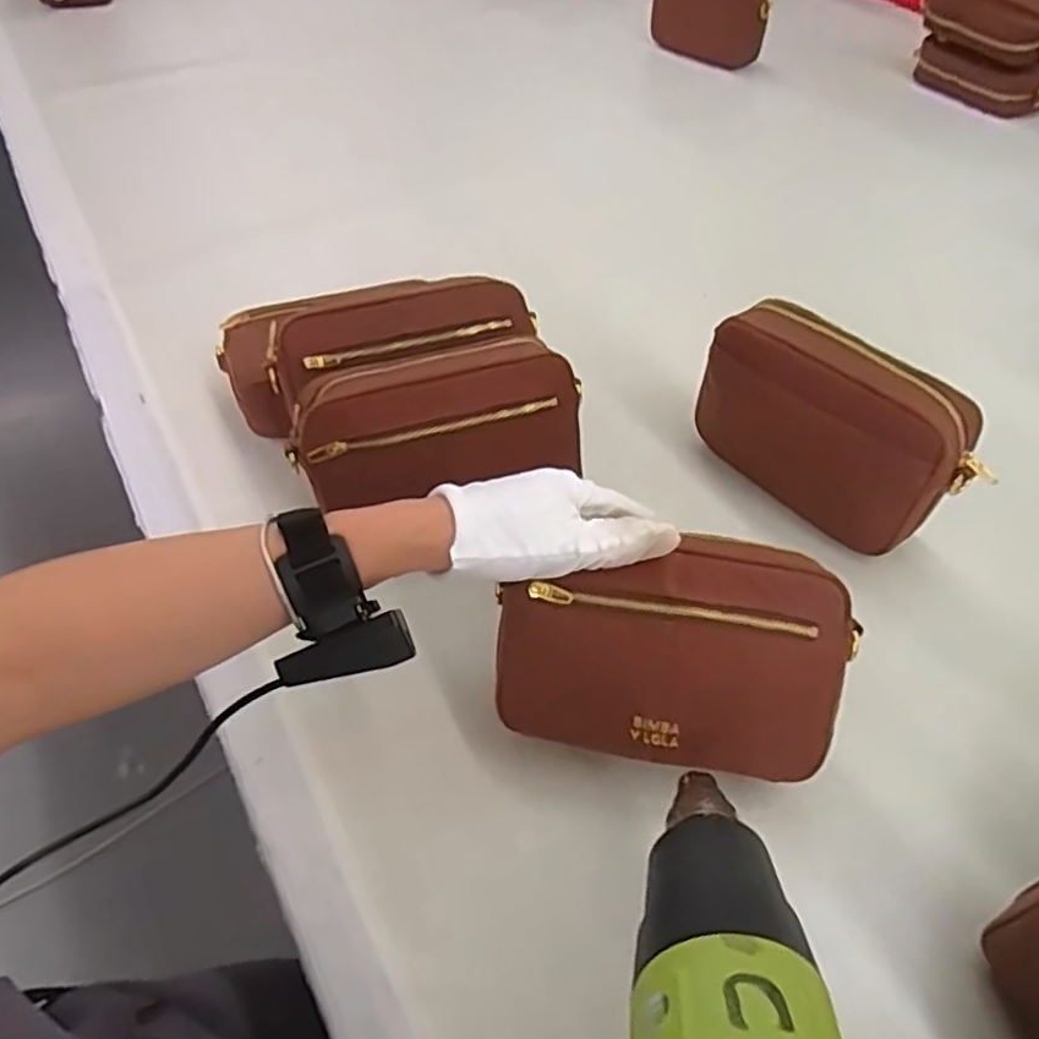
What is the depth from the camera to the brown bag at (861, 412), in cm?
57.7
